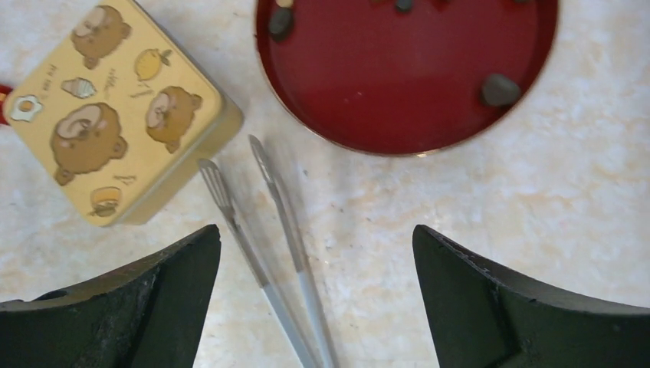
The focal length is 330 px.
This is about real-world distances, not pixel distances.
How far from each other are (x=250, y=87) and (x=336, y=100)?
0.101 metres

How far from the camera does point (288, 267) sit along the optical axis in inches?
13.83

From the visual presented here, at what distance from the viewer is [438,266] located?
116 millimetres

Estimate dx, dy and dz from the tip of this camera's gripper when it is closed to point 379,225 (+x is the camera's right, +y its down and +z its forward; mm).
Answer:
(59, 20, 193)

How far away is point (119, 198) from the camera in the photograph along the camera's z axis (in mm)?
316

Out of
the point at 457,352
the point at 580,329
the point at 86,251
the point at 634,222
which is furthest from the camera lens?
the point at 86,251

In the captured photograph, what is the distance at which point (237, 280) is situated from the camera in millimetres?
357

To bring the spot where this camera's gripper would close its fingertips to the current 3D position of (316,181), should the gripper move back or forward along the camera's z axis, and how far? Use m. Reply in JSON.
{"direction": "forward", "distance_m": 0.206}

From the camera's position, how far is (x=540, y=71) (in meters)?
0.308

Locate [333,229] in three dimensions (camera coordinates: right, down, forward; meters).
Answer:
(0.009, 0.045, 0.348)

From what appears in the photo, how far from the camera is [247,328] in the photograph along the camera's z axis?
1.151ft

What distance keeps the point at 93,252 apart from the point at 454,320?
1.376 feet

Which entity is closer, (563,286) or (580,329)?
(580,329)

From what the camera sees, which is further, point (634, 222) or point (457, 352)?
point (634, 222)

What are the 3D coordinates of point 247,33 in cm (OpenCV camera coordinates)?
(-9.0, -17.6, 38.0)

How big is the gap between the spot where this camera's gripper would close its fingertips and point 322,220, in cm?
20.2

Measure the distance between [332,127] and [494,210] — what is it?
0.184m

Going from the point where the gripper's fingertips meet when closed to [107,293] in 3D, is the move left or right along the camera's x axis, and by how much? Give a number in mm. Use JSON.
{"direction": "left", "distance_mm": 44}

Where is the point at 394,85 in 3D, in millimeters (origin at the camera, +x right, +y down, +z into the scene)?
(73, -106, 349)

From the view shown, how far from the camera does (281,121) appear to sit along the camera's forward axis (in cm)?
36.6

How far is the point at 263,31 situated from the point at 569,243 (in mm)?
379

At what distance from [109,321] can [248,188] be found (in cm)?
29.7

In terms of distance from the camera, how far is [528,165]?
1.074 feet

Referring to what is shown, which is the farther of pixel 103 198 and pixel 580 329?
pixel 103 198

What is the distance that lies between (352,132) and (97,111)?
0.847 feet

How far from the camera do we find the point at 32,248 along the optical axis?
393mm

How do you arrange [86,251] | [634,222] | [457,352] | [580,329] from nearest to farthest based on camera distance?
1. [580,329]
2. [457,352]
3. [634,222]
4. [86,251]
